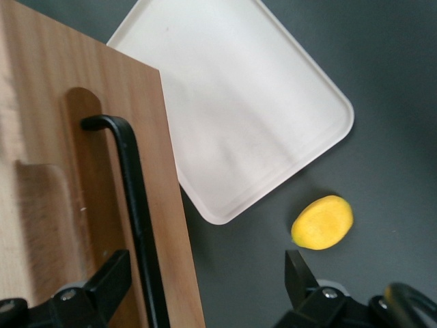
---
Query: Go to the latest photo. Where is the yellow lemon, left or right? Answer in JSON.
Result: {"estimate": "right"}
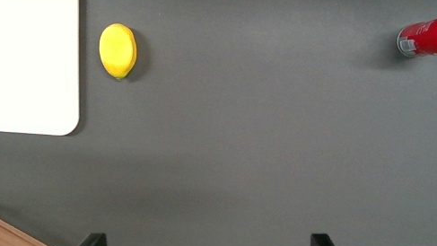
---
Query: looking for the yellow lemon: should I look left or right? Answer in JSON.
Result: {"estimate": "left"}
